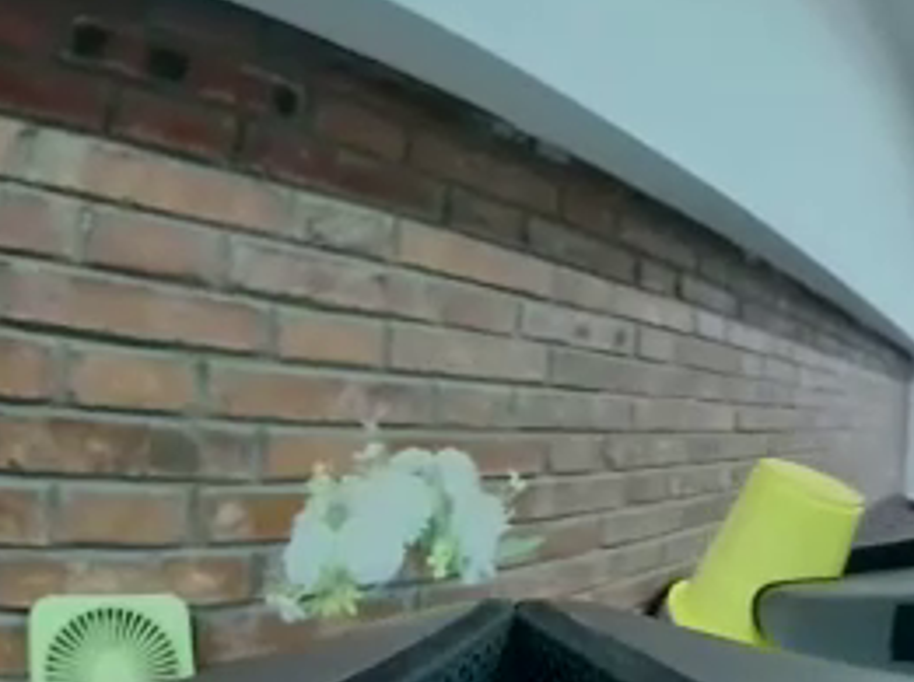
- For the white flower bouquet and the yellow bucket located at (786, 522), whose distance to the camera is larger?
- The white flower bouquet is the more distant one.
